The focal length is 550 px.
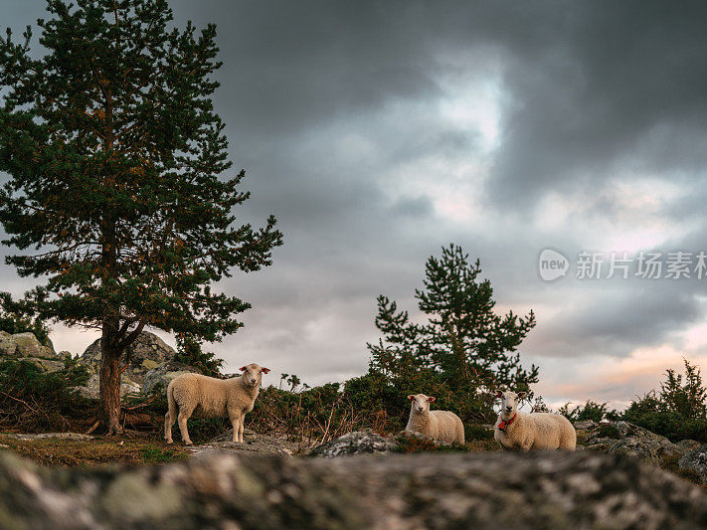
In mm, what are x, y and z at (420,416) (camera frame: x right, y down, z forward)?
(1962, 4444, 16096)

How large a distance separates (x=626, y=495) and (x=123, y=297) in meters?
19.7

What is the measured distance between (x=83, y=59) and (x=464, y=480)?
25.2m

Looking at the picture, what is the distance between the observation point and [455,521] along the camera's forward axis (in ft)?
6.51

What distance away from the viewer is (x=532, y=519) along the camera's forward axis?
203 centimetres

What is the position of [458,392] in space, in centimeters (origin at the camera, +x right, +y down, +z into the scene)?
(575, 694, 2982)

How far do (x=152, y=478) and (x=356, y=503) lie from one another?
72 centimetres

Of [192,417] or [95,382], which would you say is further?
[95,382]

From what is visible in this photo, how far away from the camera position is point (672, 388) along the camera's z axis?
31.3 m

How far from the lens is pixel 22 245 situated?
2186 centimetres

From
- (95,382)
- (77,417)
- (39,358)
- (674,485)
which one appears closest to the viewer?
(674,485)

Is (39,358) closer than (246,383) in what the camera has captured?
No

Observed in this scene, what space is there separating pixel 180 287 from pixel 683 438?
23.1 meters

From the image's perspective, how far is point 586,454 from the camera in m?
2.43

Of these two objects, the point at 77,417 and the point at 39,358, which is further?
the point at 39,358

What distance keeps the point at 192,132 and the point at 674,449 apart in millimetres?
23607

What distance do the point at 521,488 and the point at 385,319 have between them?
35366 mm

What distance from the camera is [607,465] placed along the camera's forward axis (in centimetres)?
235

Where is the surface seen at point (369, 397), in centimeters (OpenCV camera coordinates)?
(70, 578, 2394)

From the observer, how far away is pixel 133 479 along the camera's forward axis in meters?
1.89

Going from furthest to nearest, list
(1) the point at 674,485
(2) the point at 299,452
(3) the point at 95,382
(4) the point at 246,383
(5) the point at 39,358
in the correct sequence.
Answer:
(5) the point at 39,358 → (3) the point at 95,382 → (4) the point at 246,383 → (2) the point at 299,452 → (1) the point at 674,485

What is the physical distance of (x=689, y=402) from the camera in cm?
2992

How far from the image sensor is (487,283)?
119ft
